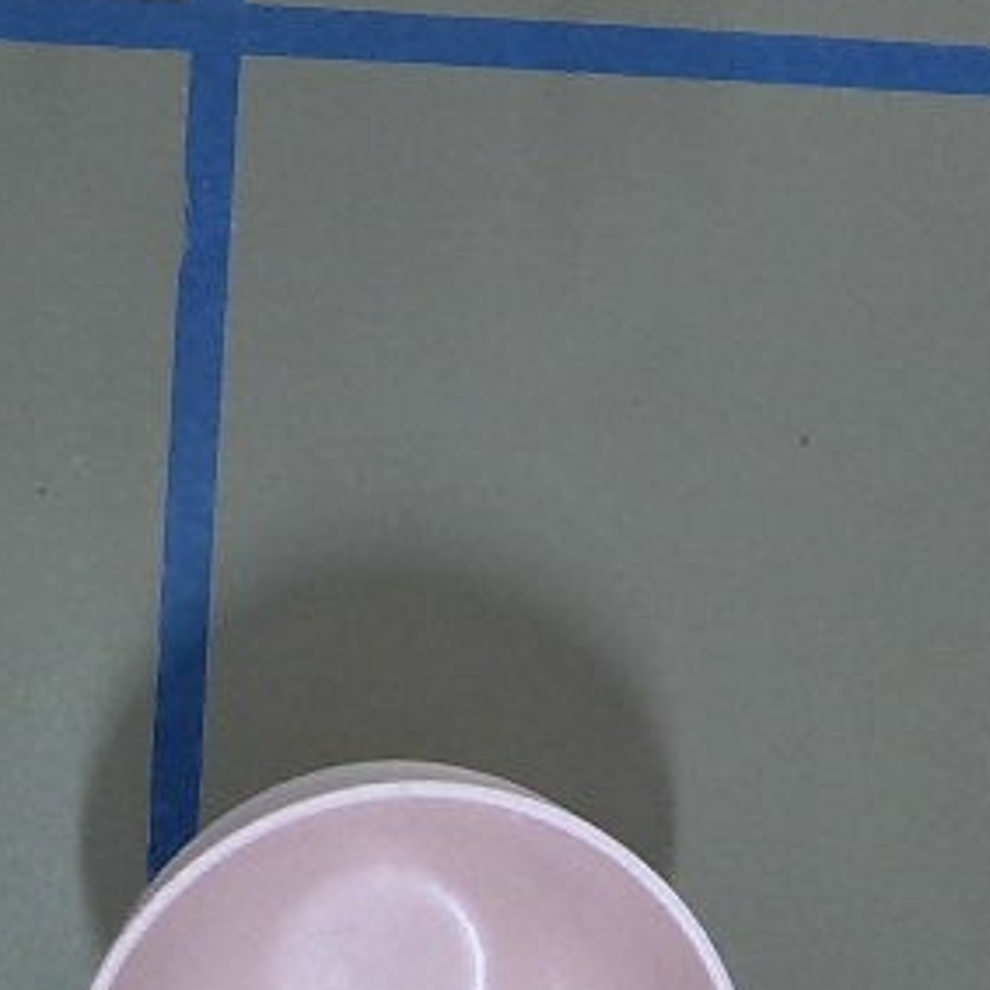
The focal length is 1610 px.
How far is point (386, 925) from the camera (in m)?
0.325
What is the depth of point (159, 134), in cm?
32.2
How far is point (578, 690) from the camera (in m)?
0.333
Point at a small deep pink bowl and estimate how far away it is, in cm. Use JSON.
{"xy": [393, 939], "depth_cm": 32.5}
